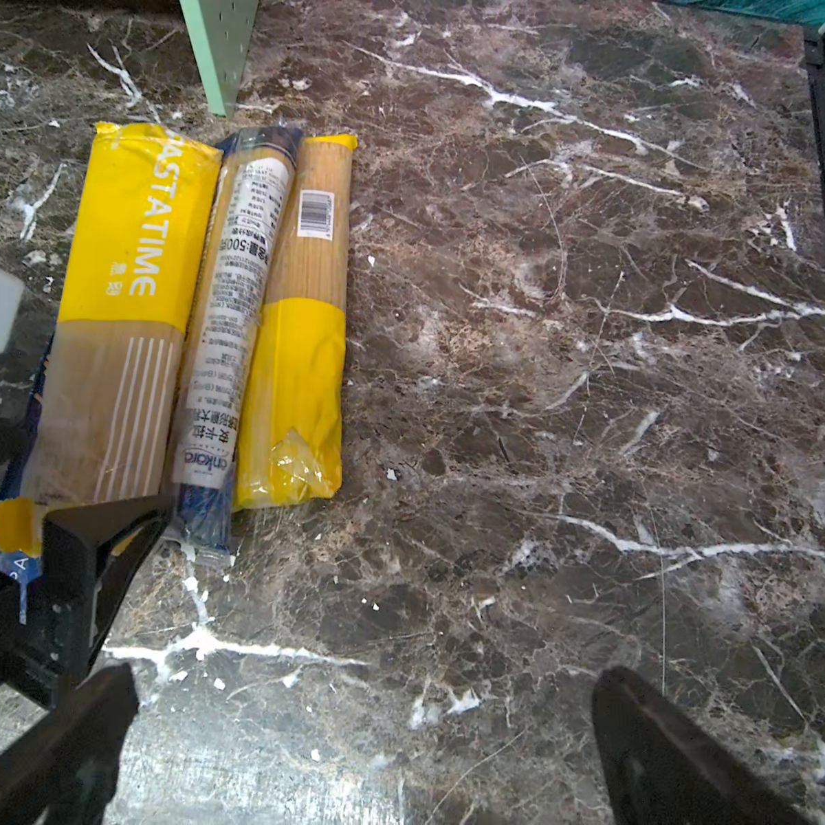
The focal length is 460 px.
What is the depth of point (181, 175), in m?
0.30
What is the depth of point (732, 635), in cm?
29.0
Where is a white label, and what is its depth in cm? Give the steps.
Position in the image: (218, 379)
Edge pixels: (196, 485), (264, 159)
Size in the image = sqrt((264 - 196)^2 + (485 - 159)^2) = 333 px
Physical size: about 20.8 cm
Depth = focal length * physical size / size in the image = 460 * 20.8 / 333 = 28.7 cm
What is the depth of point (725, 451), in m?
0.32
